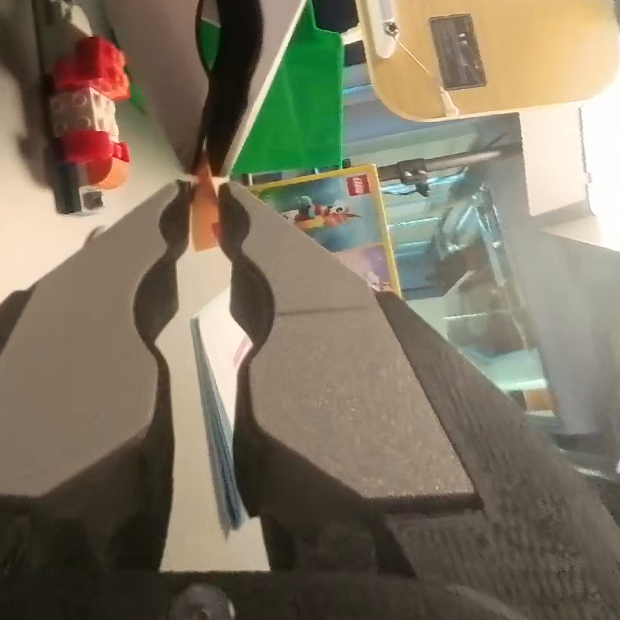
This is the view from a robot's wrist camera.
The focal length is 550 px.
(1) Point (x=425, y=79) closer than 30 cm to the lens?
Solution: no
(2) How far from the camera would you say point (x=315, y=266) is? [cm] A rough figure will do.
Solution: 10 cm
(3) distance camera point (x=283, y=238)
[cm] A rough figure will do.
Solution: 11 cm
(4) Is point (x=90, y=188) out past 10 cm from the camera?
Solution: yes
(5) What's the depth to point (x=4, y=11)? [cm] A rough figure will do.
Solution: 14 cm
